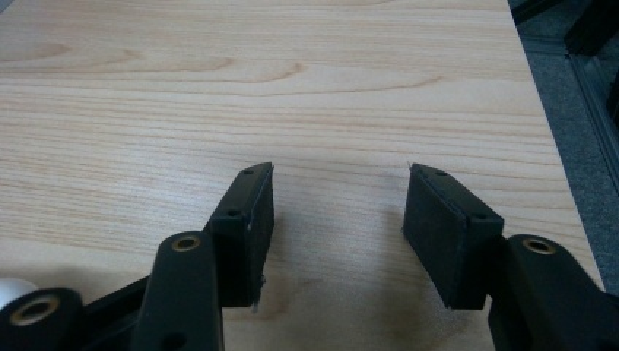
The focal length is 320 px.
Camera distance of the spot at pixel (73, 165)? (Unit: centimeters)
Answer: 12.5 cm
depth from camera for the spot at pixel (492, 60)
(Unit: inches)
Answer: 6.1 in
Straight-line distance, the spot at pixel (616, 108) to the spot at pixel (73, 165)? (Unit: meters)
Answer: 1.320 m
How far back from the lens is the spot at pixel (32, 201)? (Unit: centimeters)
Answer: 11.7 cm
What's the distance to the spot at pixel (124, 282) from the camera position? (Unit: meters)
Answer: 0.103 m
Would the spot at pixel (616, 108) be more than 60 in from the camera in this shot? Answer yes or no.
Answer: No
